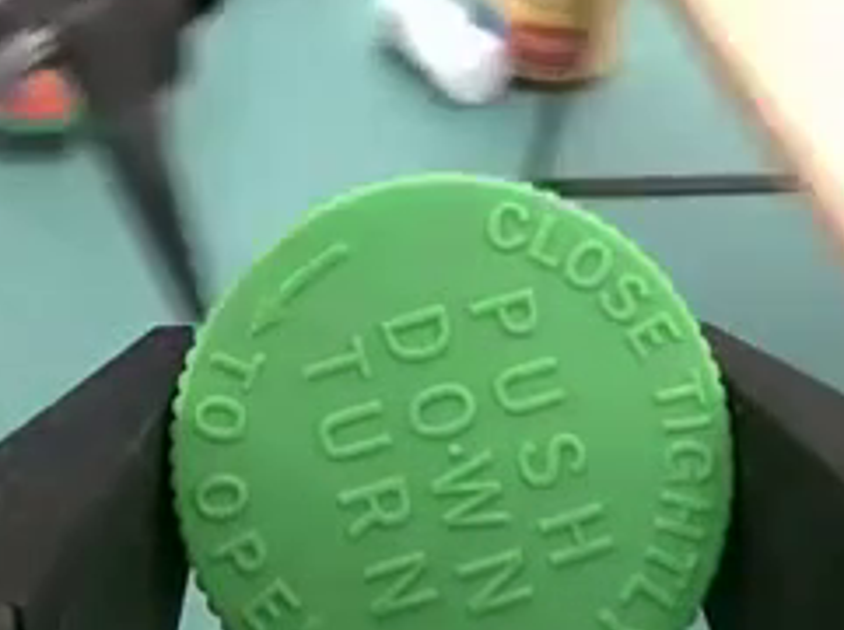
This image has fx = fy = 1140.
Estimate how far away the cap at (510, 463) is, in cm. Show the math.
Physical span ≈ 4.2 cm
Edges: (173, 463), (730, 463)
Span in pixels = 730 - 173 = 557 px
Depth = focal length × physical span / span in pixels = 1140 × 4.2 / 557 = 8.6 cm
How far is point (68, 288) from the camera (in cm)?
43.4
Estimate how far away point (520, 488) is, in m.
0.09
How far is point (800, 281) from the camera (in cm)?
47.3
